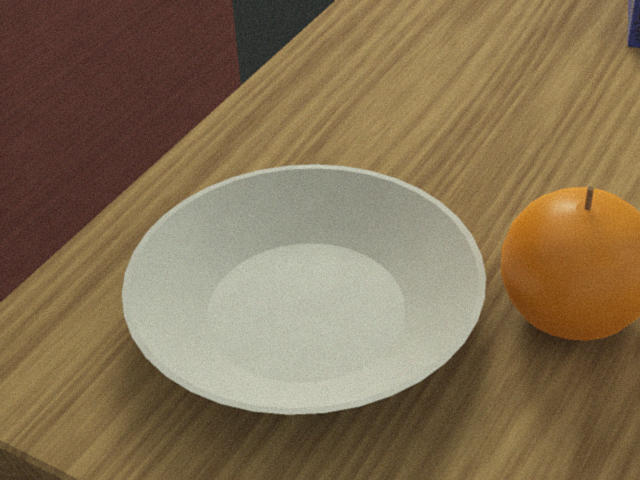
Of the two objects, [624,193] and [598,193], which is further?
[624,193]

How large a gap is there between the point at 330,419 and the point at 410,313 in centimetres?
6.4

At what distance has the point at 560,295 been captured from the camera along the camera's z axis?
0.44m

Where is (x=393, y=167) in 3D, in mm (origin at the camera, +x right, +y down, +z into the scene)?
(37, -37, 568)

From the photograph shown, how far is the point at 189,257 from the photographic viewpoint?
503 millimetres

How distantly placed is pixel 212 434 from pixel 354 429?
0.185ft

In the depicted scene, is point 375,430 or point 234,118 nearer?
point 375,430

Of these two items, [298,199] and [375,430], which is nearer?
[375,430]

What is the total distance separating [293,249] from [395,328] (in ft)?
0.23

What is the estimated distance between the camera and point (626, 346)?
0.47 m

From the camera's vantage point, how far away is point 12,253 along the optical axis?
1050 mm

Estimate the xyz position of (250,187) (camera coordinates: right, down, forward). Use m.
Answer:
(-0.033, -0.025, 0.526)

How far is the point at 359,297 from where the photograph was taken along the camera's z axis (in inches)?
19.37

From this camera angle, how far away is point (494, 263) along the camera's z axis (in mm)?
511

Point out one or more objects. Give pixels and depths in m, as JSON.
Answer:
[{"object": "plate", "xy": [303, 289], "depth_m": 0.497}]

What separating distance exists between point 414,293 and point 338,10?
0.861 ft

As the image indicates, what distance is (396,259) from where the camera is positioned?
0.51 metres

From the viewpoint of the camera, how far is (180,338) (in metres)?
0.47
